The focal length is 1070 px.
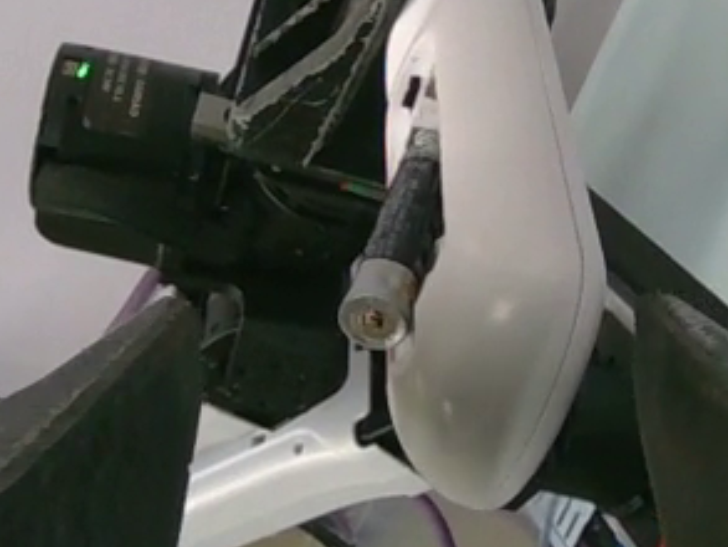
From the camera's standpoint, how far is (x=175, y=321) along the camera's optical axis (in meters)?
0.134

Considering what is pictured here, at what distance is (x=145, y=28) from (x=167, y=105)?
0.380 metres

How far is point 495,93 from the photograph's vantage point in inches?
6.21

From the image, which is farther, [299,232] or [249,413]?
[249,413]

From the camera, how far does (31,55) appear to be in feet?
2.233

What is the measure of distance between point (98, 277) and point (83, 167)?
0.425 meters

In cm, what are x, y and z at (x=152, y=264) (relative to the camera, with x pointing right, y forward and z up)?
(-7.2, 37.2, 0.4)

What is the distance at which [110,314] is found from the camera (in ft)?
2.493

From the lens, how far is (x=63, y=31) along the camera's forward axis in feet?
2.228

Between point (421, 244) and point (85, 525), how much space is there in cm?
7.2

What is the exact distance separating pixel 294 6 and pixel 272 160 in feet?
0.136

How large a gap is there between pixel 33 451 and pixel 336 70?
141 millimetres

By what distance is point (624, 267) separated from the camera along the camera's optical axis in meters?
0.592

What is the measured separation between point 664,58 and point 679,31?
1.8 cm

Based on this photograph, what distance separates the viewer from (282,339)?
0.377 m

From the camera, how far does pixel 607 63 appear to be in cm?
67.7

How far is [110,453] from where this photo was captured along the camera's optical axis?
0.352ft

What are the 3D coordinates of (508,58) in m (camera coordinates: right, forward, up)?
(0.022, 0.163, 0.033)

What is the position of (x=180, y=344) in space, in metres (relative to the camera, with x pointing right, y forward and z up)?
(-0.023, 0.135, -0.009)
